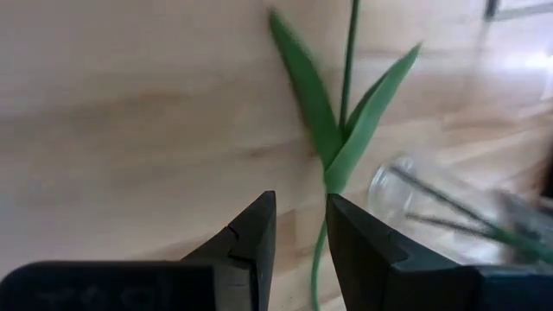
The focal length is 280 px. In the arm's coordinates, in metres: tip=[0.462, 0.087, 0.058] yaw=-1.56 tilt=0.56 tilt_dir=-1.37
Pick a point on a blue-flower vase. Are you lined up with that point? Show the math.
Blue-flower vase: pixel (449, 217)
Spot straight below the gripper: (248, 173)
Offset right in the image ≈ 0.206 m
Offset up in the image ≈ -0.077 m
Image right, in the arm's axes = (cos(yaw), sin(yaw)) = (cos(-1.56), sin(-1.56)) = (0.011, -1.000)
Image up, in the arm's axes = (-sin(yaw), cos(yaw)) = (1.000, 0.011)
Move = offset right × image right + offset up × image up = 0.206 × (0.011, -1.000) + (-0.077) × (1.000, 0.011) = (-0.075, -0.207) m
Goal = tip + move = (0.462, 0.087) + (-0.075, -0.207) = (0.387, -0.120) m
Distance to move = √((-0.075)² + (-0.207)²) = 0.220 m
Lined up (within 0.02 m)? 0.220 ≥ 0.02, so no
